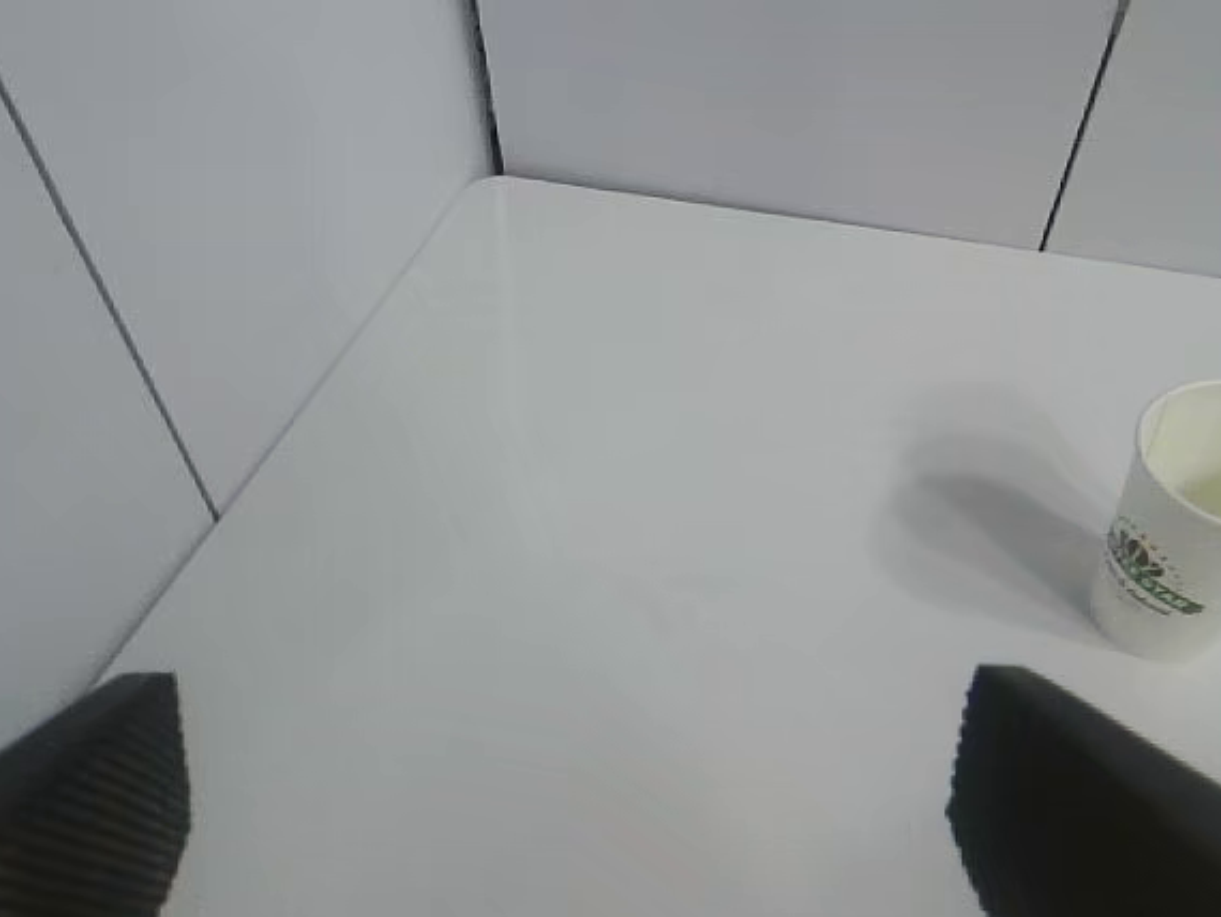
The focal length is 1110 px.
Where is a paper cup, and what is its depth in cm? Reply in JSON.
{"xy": [1174, 579], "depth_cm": 44.9}
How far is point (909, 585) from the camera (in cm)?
53.8
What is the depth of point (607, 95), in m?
0.757
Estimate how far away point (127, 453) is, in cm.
53.1
